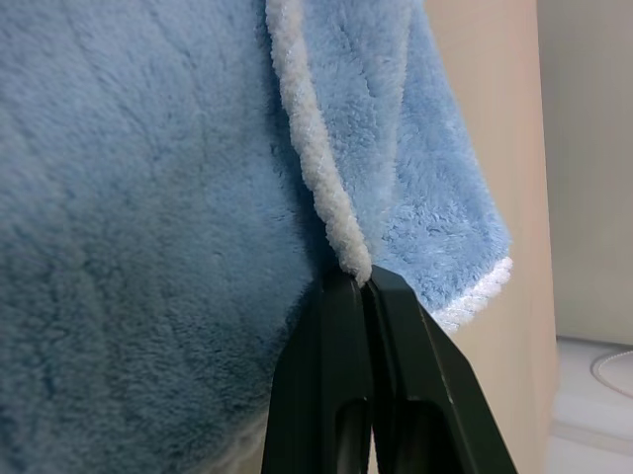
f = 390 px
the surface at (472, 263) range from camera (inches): 5
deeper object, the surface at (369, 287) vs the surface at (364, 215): surface at (364, 215)
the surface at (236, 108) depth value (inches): 3
